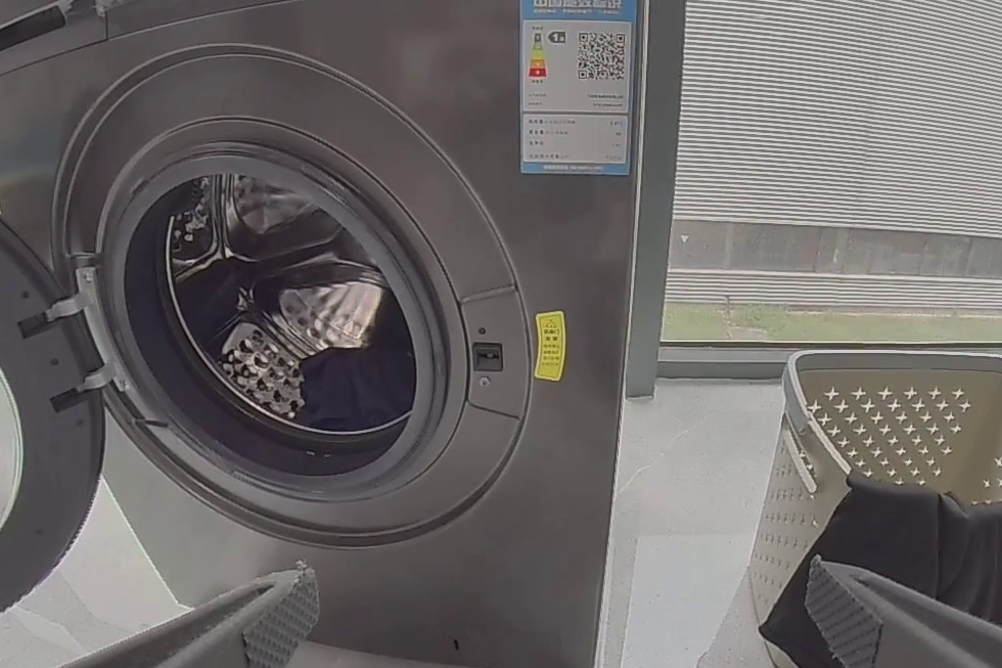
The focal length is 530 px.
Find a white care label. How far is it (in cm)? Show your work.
Position in the image: (576, 33)
Endpoints: (520, 78), (632, 80)
Apparent size = sqrt((632 - 520)^2 + (80 - 78)^2) = 112 px
True size: about 6.5 cm
Depth = focal length * true size / apparent size = 530 * 6.5 / 112 = 30.8 cm
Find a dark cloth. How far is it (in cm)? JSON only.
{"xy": [964, 557], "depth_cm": 38.5}
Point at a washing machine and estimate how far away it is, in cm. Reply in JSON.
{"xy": [303, 88], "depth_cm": 30.9}
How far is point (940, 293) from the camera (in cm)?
119.5
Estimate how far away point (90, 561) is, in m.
0.650
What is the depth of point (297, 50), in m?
0.294
